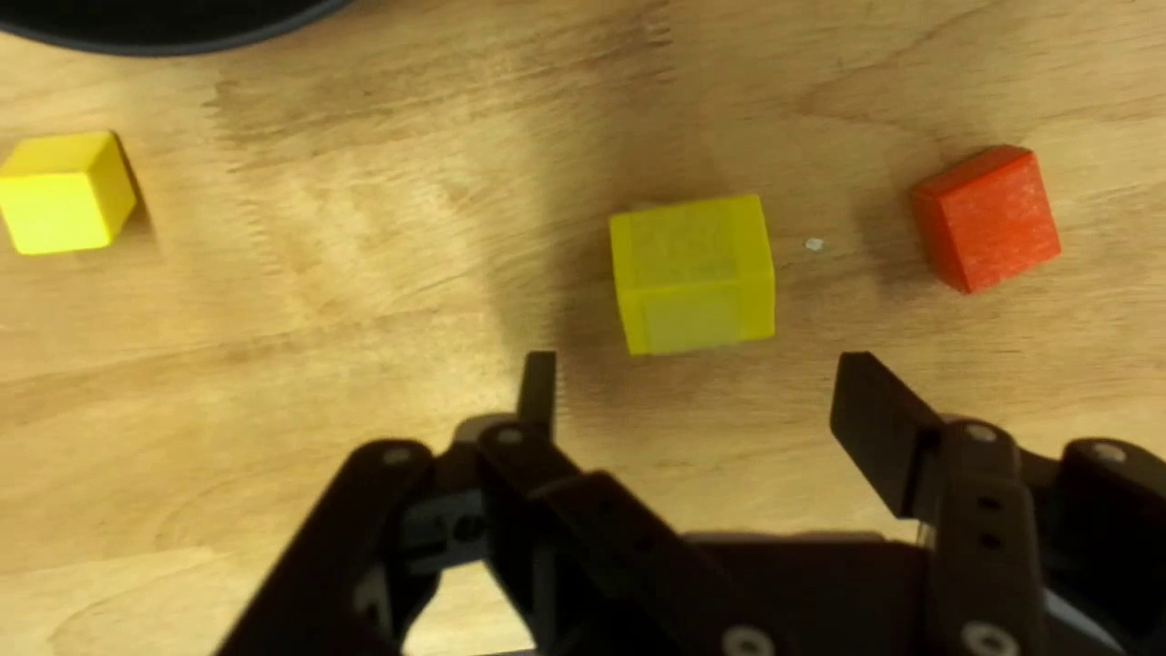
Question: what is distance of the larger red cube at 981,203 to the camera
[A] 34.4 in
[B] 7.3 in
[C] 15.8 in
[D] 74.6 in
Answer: [B]

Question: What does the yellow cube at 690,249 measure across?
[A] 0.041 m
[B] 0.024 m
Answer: [A]

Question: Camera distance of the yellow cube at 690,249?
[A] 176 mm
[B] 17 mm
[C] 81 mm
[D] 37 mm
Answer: [A]

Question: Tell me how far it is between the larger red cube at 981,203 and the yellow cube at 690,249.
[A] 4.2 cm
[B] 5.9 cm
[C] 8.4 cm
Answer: [C]

